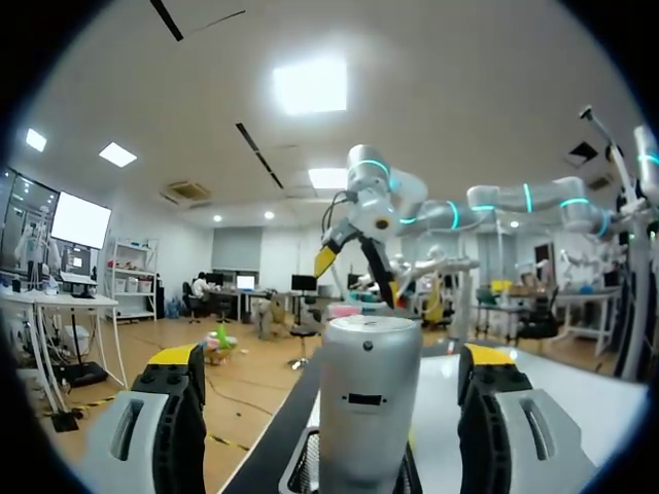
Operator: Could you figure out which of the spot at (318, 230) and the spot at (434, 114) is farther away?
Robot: spot at (318, 230)
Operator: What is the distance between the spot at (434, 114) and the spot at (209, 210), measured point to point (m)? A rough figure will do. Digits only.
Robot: 4.5
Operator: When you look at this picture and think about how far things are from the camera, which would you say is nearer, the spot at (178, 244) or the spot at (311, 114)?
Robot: spot at (311, 114)
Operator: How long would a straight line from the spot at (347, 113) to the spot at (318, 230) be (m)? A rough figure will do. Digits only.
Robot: 3.3
